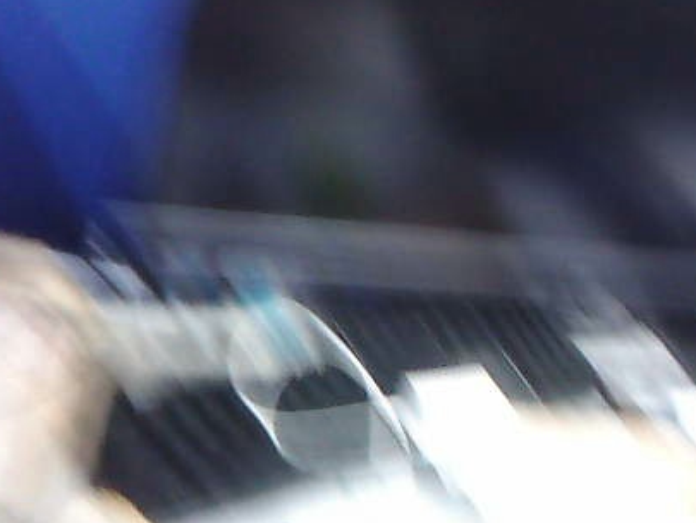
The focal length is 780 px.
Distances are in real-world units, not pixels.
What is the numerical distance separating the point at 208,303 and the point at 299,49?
24.1 cm

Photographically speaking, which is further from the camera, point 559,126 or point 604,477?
point 604,477

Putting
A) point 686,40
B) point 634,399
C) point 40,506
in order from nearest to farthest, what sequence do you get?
point 40,506
point 686,40
point 634,399

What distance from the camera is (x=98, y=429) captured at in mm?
499

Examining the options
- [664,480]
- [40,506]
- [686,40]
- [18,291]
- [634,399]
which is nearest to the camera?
[18,291]

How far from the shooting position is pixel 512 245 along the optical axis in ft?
2.064

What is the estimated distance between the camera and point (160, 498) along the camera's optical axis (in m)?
0.480

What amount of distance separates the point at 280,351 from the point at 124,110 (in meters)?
0.228

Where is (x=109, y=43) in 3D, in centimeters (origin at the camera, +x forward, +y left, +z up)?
(59.1, 17.7, 16.2)

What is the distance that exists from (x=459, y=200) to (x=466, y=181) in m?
0.017

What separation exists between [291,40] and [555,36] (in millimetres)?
180

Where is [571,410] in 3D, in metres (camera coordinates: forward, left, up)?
(0.671, -0.194, -0.129)

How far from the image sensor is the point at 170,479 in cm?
49.0

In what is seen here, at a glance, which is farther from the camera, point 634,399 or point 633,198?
point 634,399

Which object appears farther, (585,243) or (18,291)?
(585,243)

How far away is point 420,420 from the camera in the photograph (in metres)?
0.557

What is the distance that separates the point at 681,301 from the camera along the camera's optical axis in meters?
0.880

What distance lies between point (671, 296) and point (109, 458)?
655mm

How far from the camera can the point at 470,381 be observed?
589 millimetres

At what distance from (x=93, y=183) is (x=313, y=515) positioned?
325 mm

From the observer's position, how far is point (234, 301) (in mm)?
640

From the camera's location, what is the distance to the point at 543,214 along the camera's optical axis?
0.616 m

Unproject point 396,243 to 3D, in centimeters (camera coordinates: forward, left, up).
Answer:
(59.1, -3.7, 1.4)
